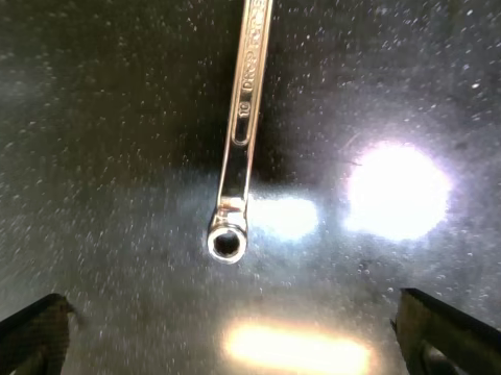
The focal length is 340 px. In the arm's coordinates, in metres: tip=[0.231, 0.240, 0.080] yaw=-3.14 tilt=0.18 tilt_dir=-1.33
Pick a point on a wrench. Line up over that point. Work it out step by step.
Wrench: at (245, 115)
Going straight down, the gripper lands at: (238, 232)
Error right in the image ≈ 0.002 m
Error up in the image ≈ 0.050 m
Image right, in the arm's axes = (cos(yaw), sin(yaw)) = (cos(-3.14), sin(-3.14)) = (-1.000, -0.002)
Image up, in the arm's axes = (-sin(yaw), cos(yaw)) = (0.002, -1.000)
Move = error right * image right + error up * image up = 0.002 * (-1.000, -0.002) + 0.050 * (0.002, -1.000) = (-0.002, -0.050) m
New position = tip + move = (0.231, 0.240) + (-0.002, -0.050) = (0.229, 0.190) m
Length of the move = sqrt((-0.002)^2 + (-0.050)^2) = 0.050 m
Lined up before moving (within 0.02 m)? 0.050 >= 0.02, so no
